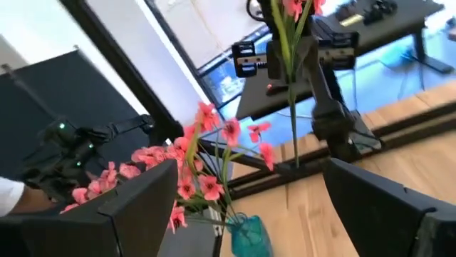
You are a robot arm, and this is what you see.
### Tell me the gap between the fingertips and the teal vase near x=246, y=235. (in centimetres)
39.0 centimeters

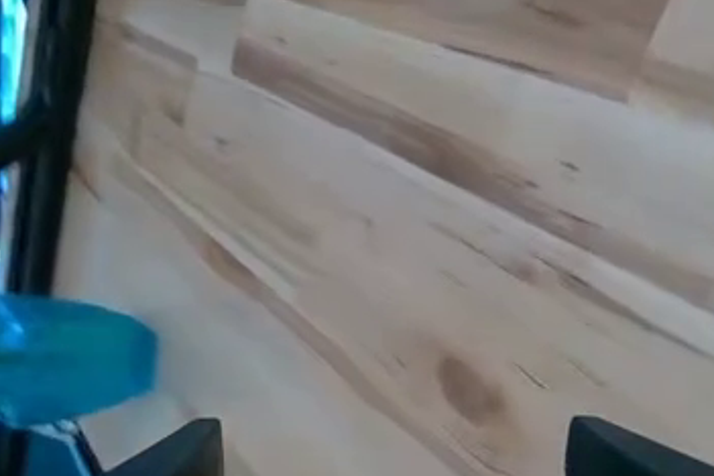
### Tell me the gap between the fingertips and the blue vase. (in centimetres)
34.4 centimeters

